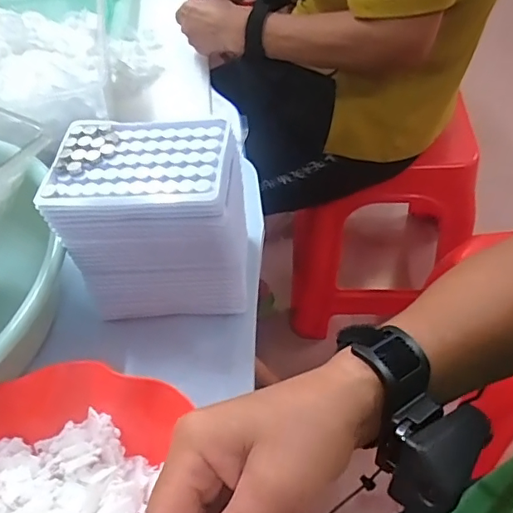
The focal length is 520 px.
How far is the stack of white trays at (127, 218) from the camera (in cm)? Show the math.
Opposite edges: (35, 205), (245, 205)
Actual size ~ 17.1 cm
Apparent size = 245 - 35 = 210 px
Depth = focal length * actual size / apparent size = 520 * 17.1 / 210 = 42.3 cm
